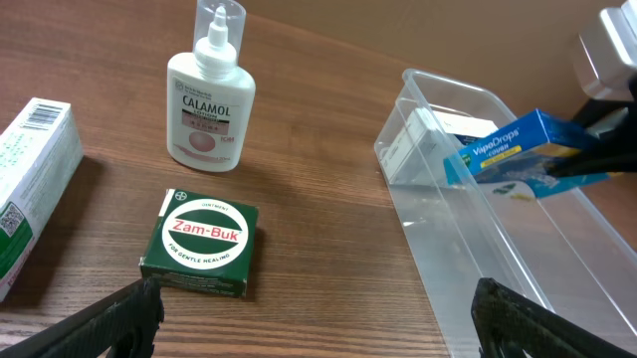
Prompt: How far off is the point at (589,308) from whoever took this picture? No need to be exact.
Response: approx. 25 cm

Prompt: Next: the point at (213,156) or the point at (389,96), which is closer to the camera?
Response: the point at (213,156)

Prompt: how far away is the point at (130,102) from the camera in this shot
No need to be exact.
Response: approx. 31 cm

